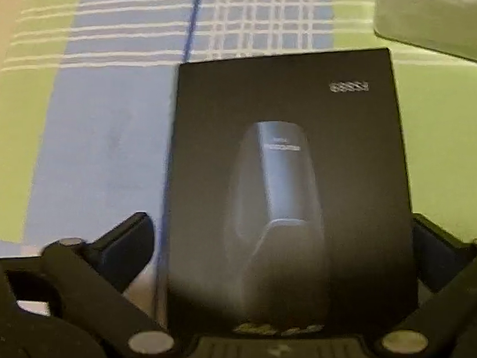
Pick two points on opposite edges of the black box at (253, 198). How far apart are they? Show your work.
Physical span ≈ 7.1 cm
Edges: (168, 203), (408, 189)
Apparent span = √((408 - 168)² + (203 - 189)²) = 240 px
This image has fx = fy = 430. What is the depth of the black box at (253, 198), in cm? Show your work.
Distance from the camera = focal length · physical span / apparent span = 430 · 7.1 / 240 = 12.7 cm
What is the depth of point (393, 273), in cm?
11.2
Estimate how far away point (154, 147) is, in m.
0.195
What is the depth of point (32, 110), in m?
0.211
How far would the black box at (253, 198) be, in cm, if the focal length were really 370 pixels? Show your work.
Distance from the camera = focal length · physical span / apparent span = 370 · 7.1 / 240 = 10.9 cm
